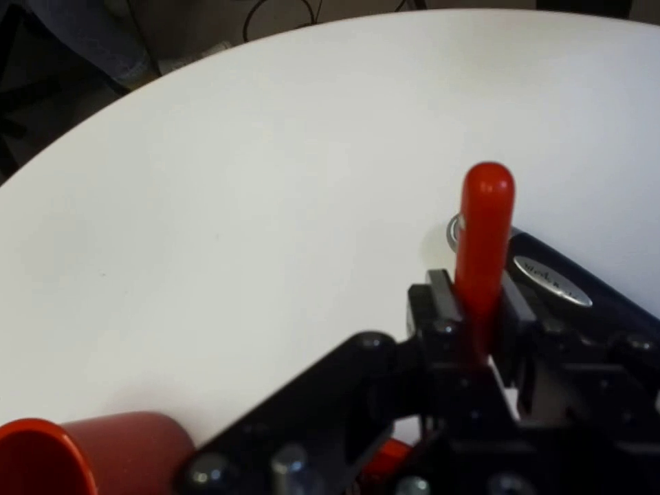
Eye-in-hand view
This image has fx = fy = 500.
Give me the range from the camera to pixel [233, 147].
Options: 53 cm | 33 cm
Answer: 33 cm
Given 25 cm, is pixel [151, 305] nearer the camera than that?
Options: No | Yes
Answer: No
Not the pixel distance, the real one: how far is pixel [108, 276] from pixel [199, 208]?
Options: 14 cm | 8 cm
Answer: 8 cm
farther from camera: pixel [418, 122] than pixel [199, 208]?
Options: Yes | No
Answer: No
Work out how far pixel [621, 148] is from the camera's viewpoint.
Options: 15 cm | 9 cm | 24 cm
Answer: 24 cm
